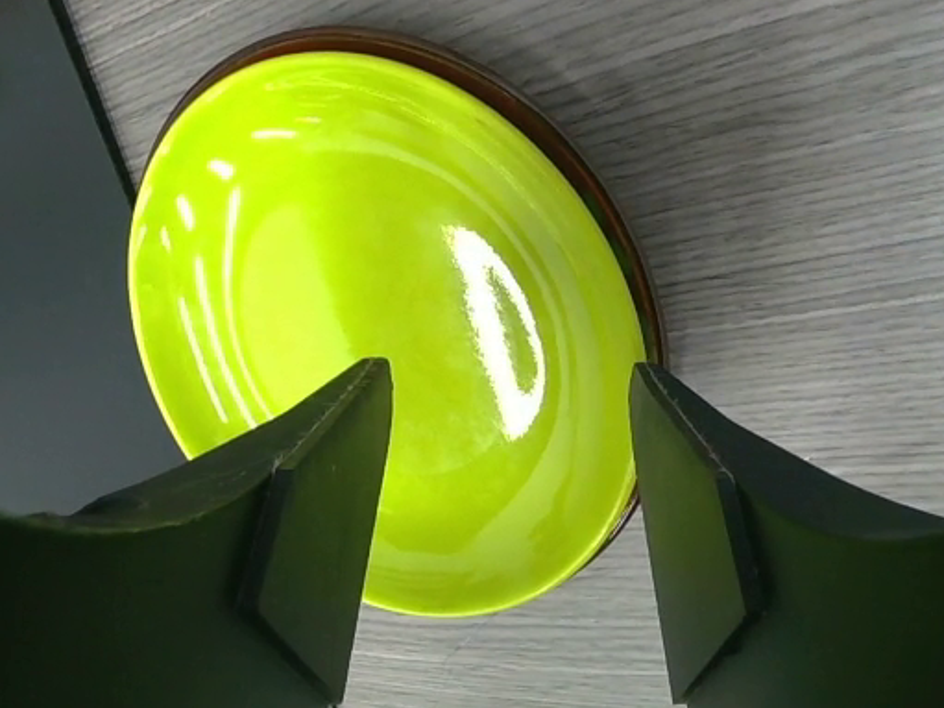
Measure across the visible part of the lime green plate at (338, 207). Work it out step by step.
Physical size ~ 14.4 cm
Opposite edges: (162, 137), (624, 512)
Size in pixels = sqrt((624 - 162)**2 + (512 - 137)**2) = 595 px
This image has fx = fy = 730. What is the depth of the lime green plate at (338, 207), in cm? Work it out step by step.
Distance = focal length * physical size / size in pixels = 730 * 14.4 / 595 = 17.7 cm
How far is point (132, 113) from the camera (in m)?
0.217
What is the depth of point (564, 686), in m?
0.223
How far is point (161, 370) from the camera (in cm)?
20.9
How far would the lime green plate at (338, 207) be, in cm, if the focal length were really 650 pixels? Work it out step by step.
Distance = focal length * physical size / size in pixels = 650 * 14.4 / 595 = 15.7 cm
